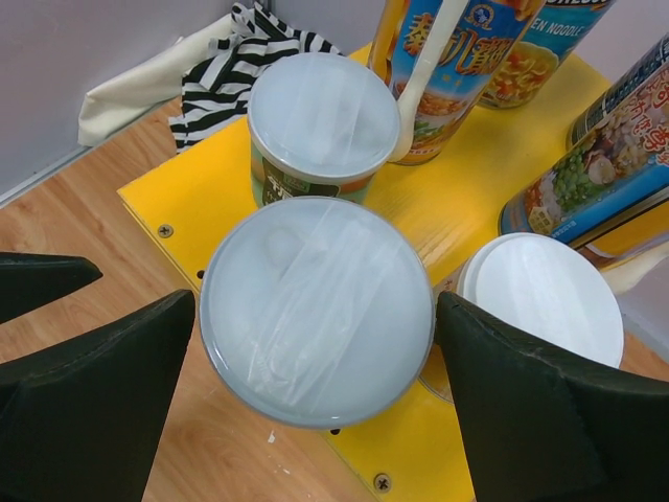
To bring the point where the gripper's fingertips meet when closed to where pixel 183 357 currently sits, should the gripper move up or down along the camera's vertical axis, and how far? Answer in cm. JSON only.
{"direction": "down", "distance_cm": 1.9}

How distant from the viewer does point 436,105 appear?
207 millimetres

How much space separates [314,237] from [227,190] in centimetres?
11.4

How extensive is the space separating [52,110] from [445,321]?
66.2cm

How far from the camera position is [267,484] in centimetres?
47.8

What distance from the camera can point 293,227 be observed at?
0.443 ft

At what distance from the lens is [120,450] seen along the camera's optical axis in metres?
0.101

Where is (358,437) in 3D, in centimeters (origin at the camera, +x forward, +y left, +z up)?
(19.2, -1.3, -9.0)

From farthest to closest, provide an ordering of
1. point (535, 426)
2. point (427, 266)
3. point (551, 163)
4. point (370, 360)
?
1. point (551, 163)
2. point (427, 266)
3. point (370, 360)
4. point (535, 426)

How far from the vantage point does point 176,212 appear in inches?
8.70

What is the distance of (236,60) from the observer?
26.70 inches

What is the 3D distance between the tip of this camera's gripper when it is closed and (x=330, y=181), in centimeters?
5.2

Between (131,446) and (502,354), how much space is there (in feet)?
0.318

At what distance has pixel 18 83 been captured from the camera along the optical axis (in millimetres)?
516

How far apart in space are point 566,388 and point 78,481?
98 mm

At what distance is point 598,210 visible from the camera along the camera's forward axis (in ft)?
0.600

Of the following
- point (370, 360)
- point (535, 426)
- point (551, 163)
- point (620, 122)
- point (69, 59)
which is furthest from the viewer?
point (69, 59)

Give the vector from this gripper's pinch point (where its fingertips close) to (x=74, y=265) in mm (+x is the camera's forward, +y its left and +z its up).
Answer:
(17, 99, 13)

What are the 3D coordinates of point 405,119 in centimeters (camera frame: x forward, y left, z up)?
(20.8, -3.8, 6.6)

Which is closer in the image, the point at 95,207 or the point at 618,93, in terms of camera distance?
the point at 618,93

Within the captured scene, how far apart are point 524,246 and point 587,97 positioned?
0.228 meters

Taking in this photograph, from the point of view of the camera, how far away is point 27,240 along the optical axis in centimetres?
54.3

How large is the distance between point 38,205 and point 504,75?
0.607 meters

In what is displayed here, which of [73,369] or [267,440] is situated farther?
[267,440]

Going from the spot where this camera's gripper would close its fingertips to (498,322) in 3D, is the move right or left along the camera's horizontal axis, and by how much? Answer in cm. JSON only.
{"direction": "right", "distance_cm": 5.1}

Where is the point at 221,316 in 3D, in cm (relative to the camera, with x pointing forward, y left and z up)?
(12.0, 3.3, -2.0)

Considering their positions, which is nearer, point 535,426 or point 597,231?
point 535,426
